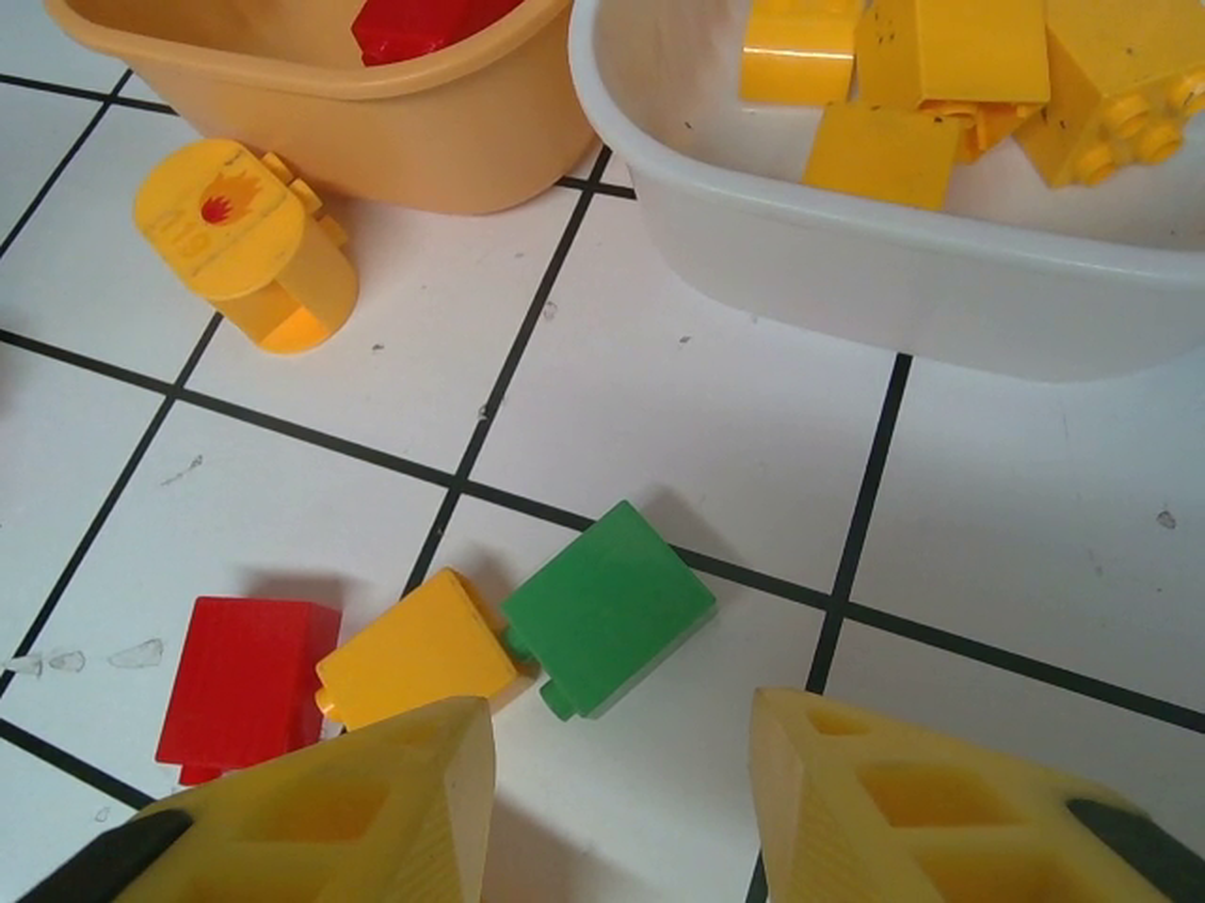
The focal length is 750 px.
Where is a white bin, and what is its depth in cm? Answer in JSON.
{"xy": [1036, 283], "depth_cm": 13.2}
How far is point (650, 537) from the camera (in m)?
0.167
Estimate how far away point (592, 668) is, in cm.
15.9
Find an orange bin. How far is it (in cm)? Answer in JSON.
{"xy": [471, 126], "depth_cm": 18.4}
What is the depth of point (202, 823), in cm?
6.2
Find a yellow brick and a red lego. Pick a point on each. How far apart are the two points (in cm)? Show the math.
Yellow brick: at (872, 151), depth ≈ 17.0 cm
Red lego: at (240, 710), depth ≈ 16.9 cm
Offset in the image plane ≈ 19.4 cm
Depth offset = 17.0 - 16.9 = 0.1 cm
Total distance = sqrt(offset in the image plane^2 + depth offset^2) = sqrt(19.4^2 + 0.1^2) = 19.4 cm
